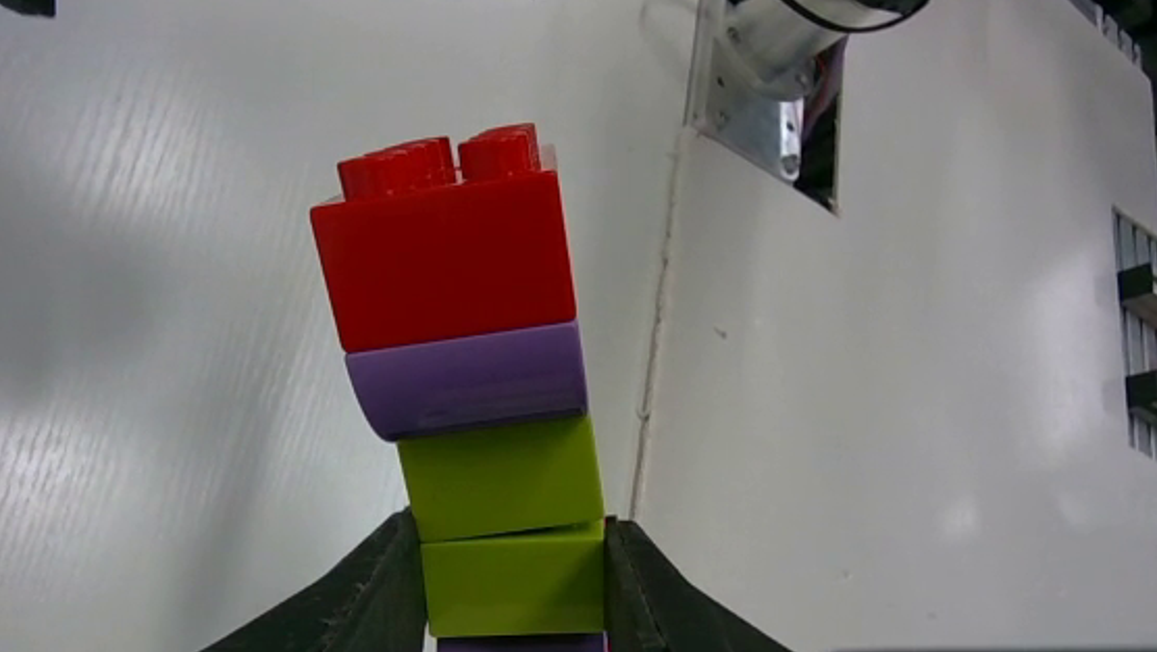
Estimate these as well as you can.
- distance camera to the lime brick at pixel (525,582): 0.14m.
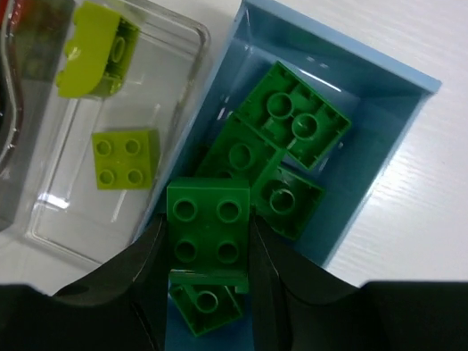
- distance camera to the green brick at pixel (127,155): 0.19m.
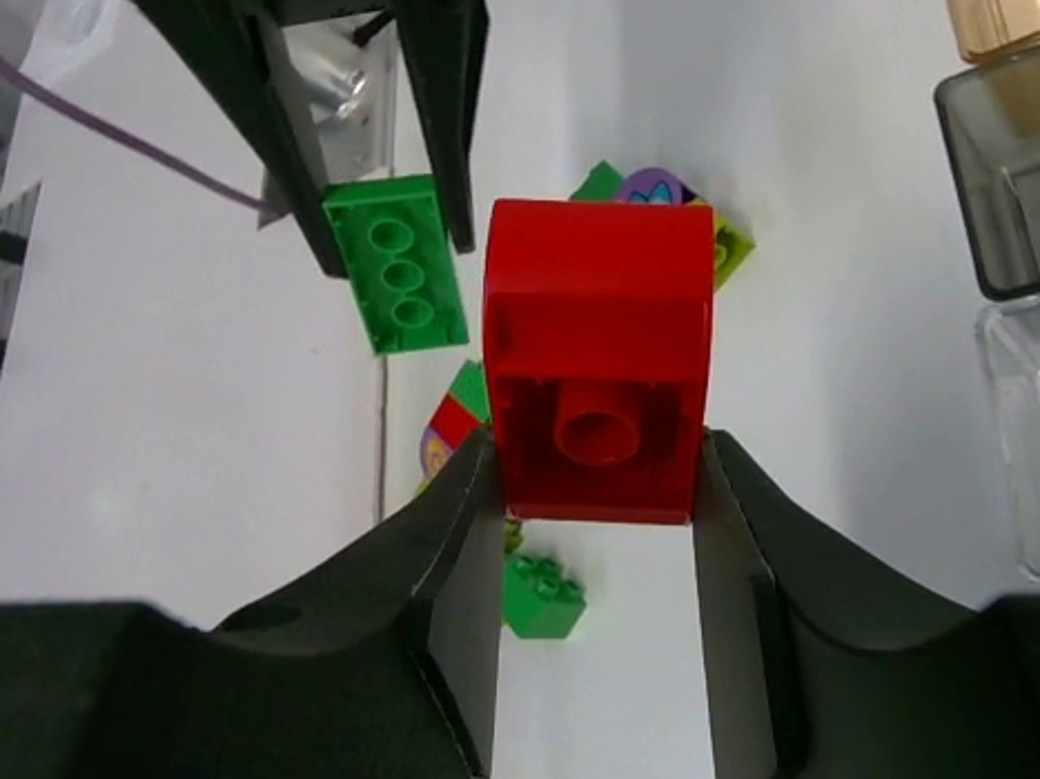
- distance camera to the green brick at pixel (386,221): 0.24m.
